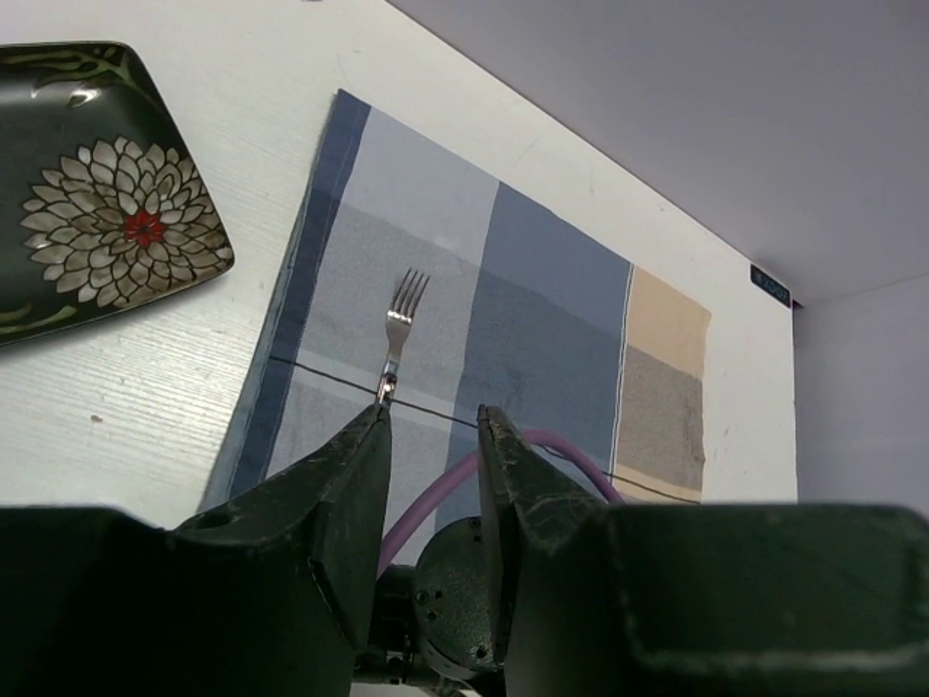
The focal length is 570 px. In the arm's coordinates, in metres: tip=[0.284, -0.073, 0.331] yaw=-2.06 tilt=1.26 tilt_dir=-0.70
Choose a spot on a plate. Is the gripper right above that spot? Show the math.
Plate: at (111, 225)
Where the gripper would land: (198, 490)
Offset right in the image ≈ -0.086 m
Offset up in the image ≈ 0.179 m
Image right, in the arm's axes = (cos(yaw), sin(yaw)) = (cos(-2.06), sin(-2.06)) = (-0.470, -0.883)
Image up, in the arm's axes = (-sin(yaw), cos(yaw)) = (0.883, -0.470)
Move = offset right × image right + offset up × image up = -0.086 × (-0.470, -0.883) + 0.179 × (0.883, -0.470) = (0.198, -0.008) m
New position = tip + move = (0.284, -0.073) + (0.198, -0.008) = (0.482, -0.081) m
Length of the move = √(0.198² + (-0.008)²) = 0.198 m
Lined up (within 0.02 m)? 0.198 ≥ 0.02, so no
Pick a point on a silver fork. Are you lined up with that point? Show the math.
Silver fork: at (411, 289)
Where the gripper would land: (198, 490)
Offset right in the image ≈ 0.157 m
Offset up in the image ≈ 0.188 m
Image right, in the arm's axes = (cos(yaw), sin(yaw)) = (cos(-2.06), sin(-2.06)) = (-0.470, -0.883)
Image up, in the arm's axes = (-sin(yaw), cos(yaw)) = (0.883, -0.470)
Move = offset right × image right + offset up × image up = 0.157 × (-0.470, -0.883) + 0.188 × (0.883, -0.470) = (0.092, -0.227) m
New position = tip + move = (0.284, -0.073) + (0.092, -0.227) = (0.376, -0.300) m
Length of the move = √(0.092² + (-0.227)²) = 0.245 m
Lined up (within 0.02 m)? 0.245 ≥ 0.02, so no
